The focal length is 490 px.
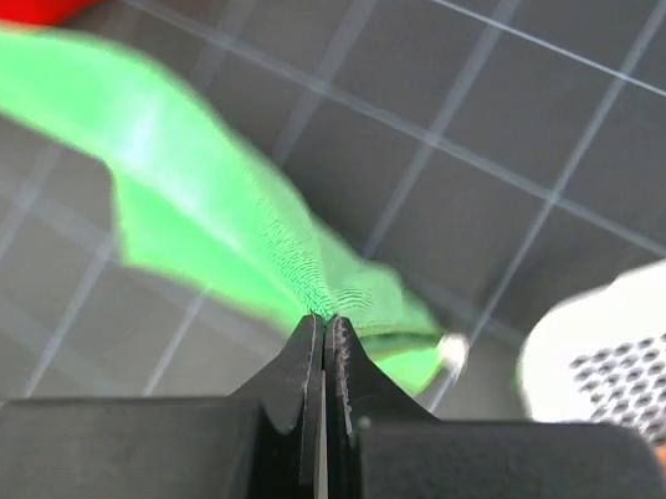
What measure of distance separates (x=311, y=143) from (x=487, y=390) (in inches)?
9.70

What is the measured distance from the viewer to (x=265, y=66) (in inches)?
17.19

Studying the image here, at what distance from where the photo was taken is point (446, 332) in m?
0.378

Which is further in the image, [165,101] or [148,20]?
[148,20]

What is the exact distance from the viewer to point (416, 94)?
406 mm

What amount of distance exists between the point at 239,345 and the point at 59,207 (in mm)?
225

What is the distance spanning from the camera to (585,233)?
36.7cm

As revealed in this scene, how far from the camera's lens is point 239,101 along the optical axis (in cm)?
43.7

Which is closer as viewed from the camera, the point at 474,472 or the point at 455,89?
the point at 474,472

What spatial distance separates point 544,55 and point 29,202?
48.3cm

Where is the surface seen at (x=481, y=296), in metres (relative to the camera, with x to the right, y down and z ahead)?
(0.115, 0.036, 0.376)

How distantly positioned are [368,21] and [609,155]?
22.5 cm

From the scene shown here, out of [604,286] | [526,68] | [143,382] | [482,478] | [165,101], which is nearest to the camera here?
[482,478]

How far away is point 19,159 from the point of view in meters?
0.478

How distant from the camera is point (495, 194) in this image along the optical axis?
38.4 cm

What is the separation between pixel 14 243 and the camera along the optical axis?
46.9 centimetres

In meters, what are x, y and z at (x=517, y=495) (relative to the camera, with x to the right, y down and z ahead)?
(0.012, 0.015, 0.030)

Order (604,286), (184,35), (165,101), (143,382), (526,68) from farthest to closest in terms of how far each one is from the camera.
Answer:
(184,35)
(143,382)
(526,68)
(604,286)
(165,101)

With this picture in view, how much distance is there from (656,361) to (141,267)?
0.421 m

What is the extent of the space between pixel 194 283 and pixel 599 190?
0.337m

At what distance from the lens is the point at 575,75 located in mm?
383

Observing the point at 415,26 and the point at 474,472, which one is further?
the point at 415,26

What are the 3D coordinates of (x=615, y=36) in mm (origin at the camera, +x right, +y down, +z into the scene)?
(219, -165, 380)
